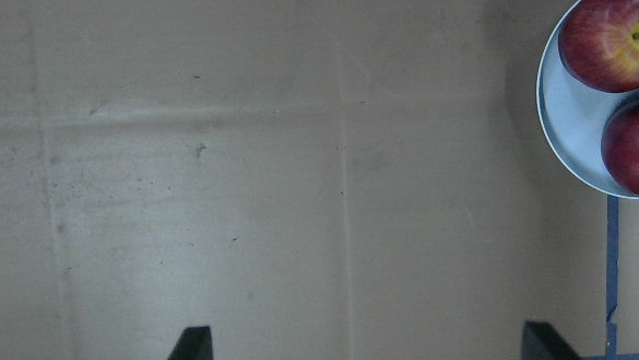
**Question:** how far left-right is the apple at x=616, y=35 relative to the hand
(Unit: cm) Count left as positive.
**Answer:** -18.9

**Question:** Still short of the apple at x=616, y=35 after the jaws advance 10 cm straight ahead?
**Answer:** Yes.

